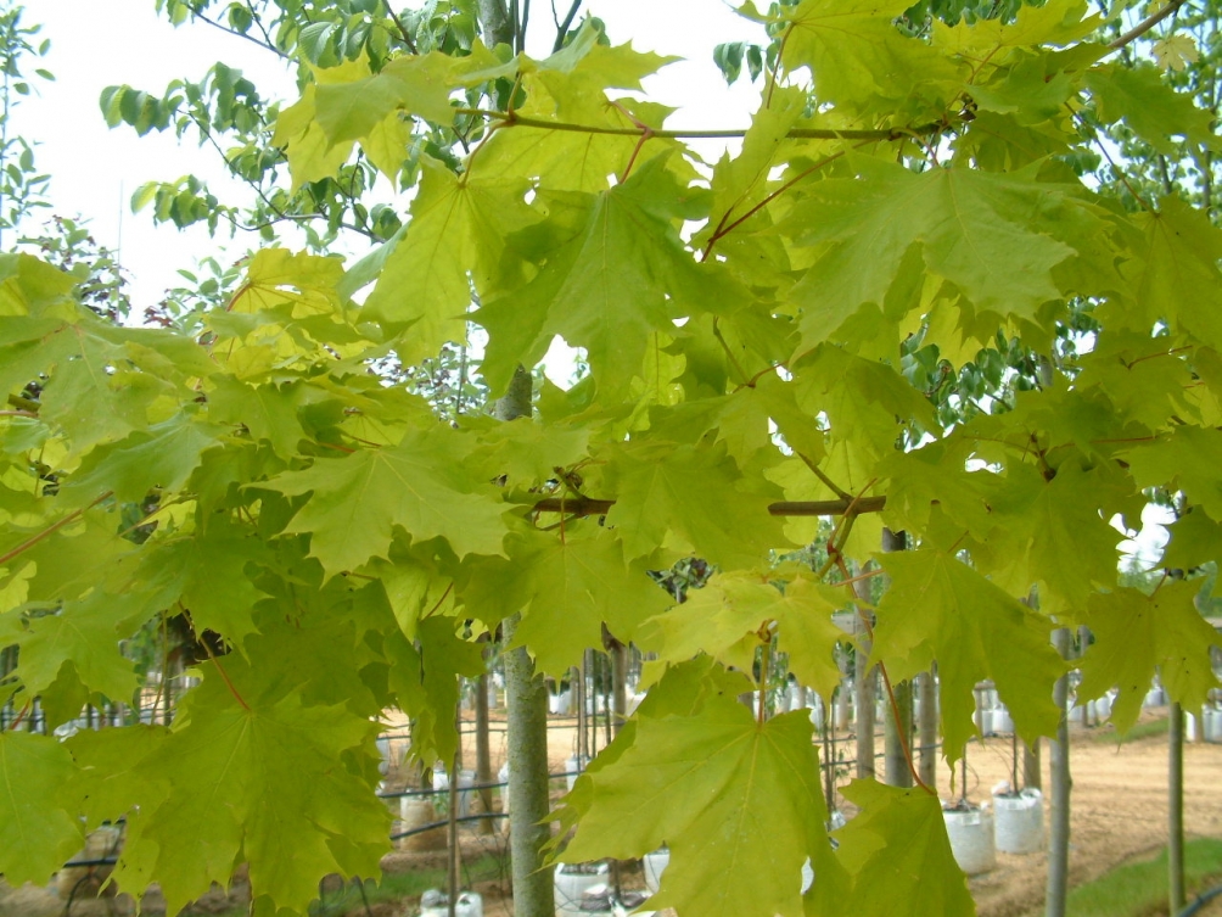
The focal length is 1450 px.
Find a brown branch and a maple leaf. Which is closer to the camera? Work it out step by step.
Brown branch: at (704, 133), depth ≈ 78.0 cm
Maple leaf: at (930, 223), depth ≈ 70.4 cm
Depths: 70.4 < 78.0
Closer: maple leaf
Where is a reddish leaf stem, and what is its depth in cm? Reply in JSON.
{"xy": [890, 695], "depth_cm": 75.6}
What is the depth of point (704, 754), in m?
0.695
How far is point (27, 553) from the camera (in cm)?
77.5
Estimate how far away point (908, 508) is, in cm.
78.8
